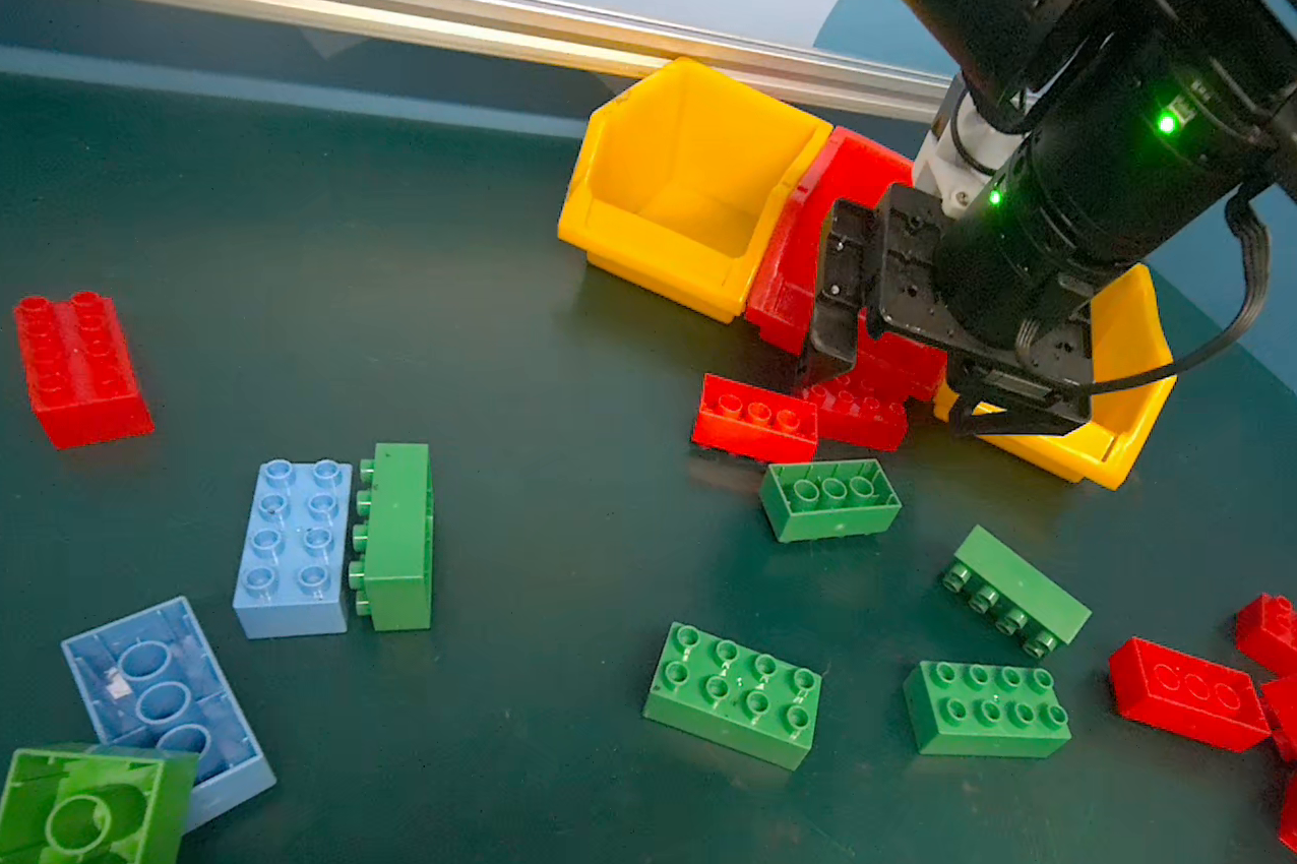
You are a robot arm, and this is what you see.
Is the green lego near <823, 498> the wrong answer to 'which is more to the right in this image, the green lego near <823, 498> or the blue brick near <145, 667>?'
no

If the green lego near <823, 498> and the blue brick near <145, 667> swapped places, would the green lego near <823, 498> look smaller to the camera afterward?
no

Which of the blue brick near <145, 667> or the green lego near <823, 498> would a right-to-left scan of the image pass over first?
the green lego

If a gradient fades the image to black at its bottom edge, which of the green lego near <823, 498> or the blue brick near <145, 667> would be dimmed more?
the blue brick

